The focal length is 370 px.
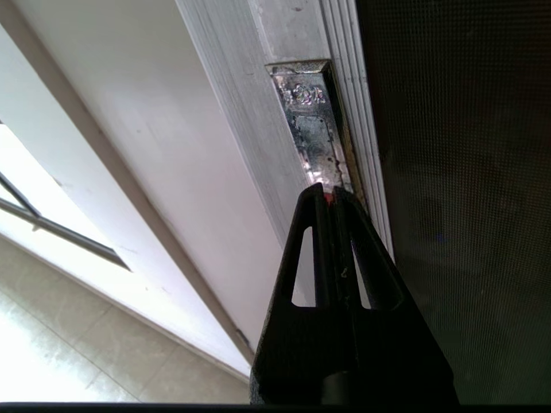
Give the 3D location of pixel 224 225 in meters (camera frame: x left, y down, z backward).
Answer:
(0.100, 0.038, -0.768)

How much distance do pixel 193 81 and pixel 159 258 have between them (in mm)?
673

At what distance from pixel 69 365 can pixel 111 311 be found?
320 millimetres

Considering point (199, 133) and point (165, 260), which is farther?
point (165, 260)

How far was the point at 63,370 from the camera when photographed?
1.987m

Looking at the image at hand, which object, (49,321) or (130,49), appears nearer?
(130,49)

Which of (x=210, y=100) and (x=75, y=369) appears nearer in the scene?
(x=210, y=100)

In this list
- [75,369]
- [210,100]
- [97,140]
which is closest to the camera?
[210,100]

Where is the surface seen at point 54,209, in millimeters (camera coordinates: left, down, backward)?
(1029, 12, -1824)

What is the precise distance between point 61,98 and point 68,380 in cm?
172.6

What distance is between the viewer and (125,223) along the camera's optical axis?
3.329 feet

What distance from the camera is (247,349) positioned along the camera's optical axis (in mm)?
1320

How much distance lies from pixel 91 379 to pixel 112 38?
184.7 centimetres

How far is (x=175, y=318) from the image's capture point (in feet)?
5.056

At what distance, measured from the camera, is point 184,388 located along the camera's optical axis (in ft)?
5.487

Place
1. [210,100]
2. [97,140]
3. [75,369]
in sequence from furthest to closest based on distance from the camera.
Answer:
[75,369], [97,140], [210,100]

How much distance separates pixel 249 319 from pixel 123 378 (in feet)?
3.545

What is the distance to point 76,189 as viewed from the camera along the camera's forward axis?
1061 mm

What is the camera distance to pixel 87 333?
2119 millimetres

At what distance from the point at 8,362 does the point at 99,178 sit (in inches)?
74.79

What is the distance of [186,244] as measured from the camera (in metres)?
0.965

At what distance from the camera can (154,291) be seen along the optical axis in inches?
55.60

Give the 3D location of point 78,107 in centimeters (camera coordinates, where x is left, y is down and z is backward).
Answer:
(37.8, -19.1, -75.0)
